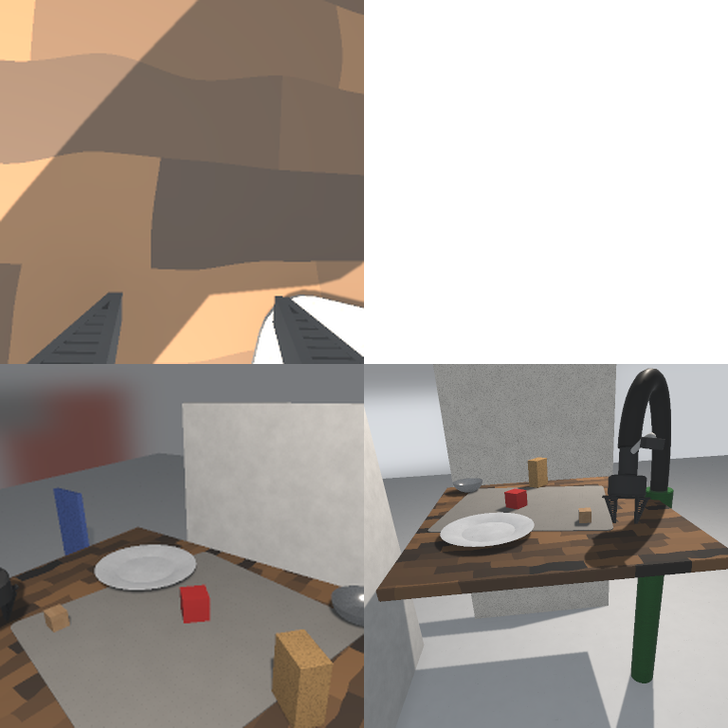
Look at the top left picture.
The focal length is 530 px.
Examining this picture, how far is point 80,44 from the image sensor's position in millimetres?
190

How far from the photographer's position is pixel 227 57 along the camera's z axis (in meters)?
0.20

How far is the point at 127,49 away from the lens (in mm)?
193

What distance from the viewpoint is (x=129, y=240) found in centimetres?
19.4

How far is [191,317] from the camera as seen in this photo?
0.20 m

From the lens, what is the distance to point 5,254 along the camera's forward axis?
188mm

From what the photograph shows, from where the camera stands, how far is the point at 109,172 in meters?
0.19
